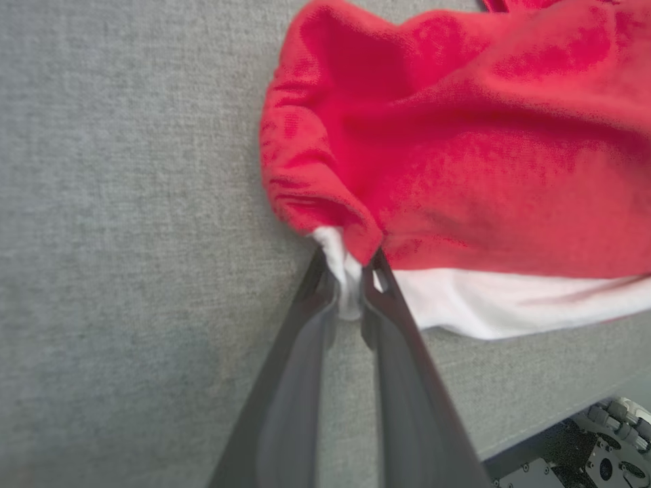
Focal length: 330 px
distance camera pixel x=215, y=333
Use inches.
approximately 3.7 in
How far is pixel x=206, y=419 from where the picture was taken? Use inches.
approximately 3.6 in
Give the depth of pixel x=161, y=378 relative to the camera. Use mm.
approximately 88 mm
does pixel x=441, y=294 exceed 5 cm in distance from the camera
yes
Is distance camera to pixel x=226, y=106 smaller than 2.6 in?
no
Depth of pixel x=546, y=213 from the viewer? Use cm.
approximately 8.9 cm
